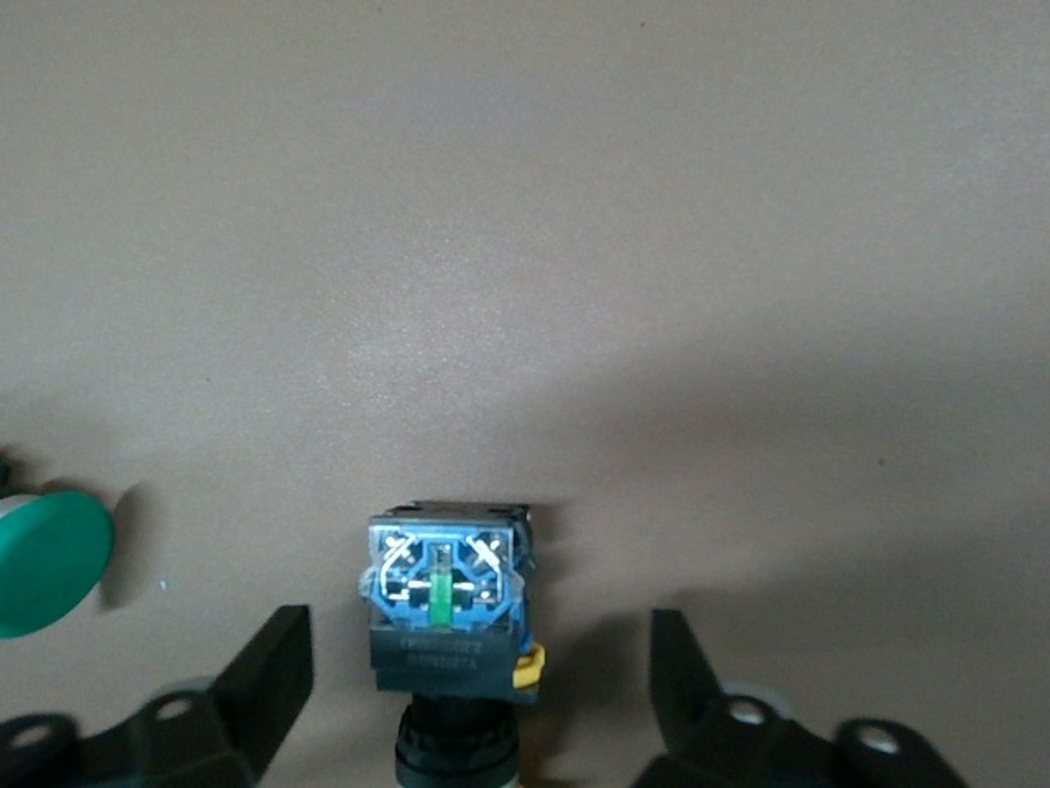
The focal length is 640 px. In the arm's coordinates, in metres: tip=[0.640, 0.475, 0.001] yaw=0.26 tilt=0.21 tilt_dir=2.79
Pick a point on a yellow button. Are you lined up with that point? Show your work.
Yellow button: at (529, 667)
Spot straight below the gripper: (487, 627)
Gap right in the picture ≈ 0.014 m
Gap up in the picture ≈ -0.002 m
Picture right, in the arm's axes = (cos(yaw), sin(yaw)) = (cos(0.26), sin(0.26)) = (0.966, 0.257)
Picture up, in the arm's axes = (-sin(yaw), cos(yaw)) = (-0.257, 0.966)
Move = gap right × picture right + gap up × picture up = 0.014 × (0.966, 0.257) + (-0.002) × (-0.257, 0.966) = (0.014, 0.002) m
Goal = tip + move = (0.640, 0.475) + (0.014, 0.002) = (0.654, 0.477) m
Length of the move = √(0.014² + 0.002²) = 0.014 m
Lined up (within 0.02 m)? 0.014 < 0.02, so yes
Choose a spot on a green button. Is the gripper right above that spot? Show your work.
Green button: at (41, 568)
Spot straight below the gripper: (487, 627)
Gap right in the picture ≈ -0.113 m
Gap up in the picture ≈ 0.016 m
Picture right, in the arm's axes = (cos(yaw), sin(yaw)) = (cos(0.26), sin(0.26)) = (0.966, 0.257)
Picture up, in the arm's axes = (-sin(yaw), cos(yaw)) = (-0.257, 0.966)
Move = gap right × picture right + gap up × picture up = -0.113 × (0.966, 0.257) + 0.016 × (-0.257, 0.966) = (-0.113, -0.014) m
Goal = tip + move = (0.640, 0.475) + (-0.113, -0.014) = (0.527, 0.461) m
Length of the move = √((-0.113)² + (-0.014)²) = 0.114 m
Lined up (within 0.02 m)? 0.114 ≥ 0.02, so no
